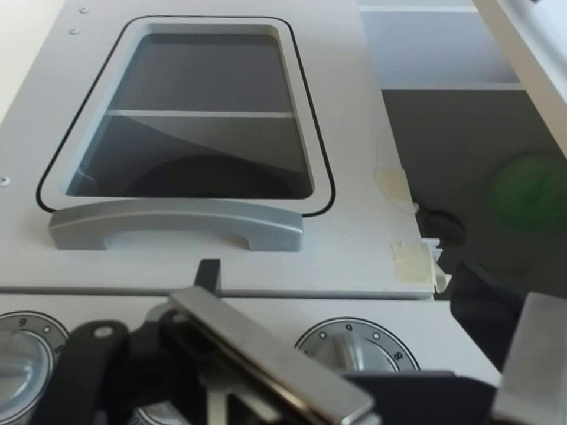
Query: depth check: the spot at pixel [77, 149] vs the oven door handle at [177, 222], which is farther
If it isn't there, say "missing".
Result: spot at pixel [77, 149]
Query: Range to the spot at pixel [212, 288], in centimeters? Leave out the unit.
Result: 13.2
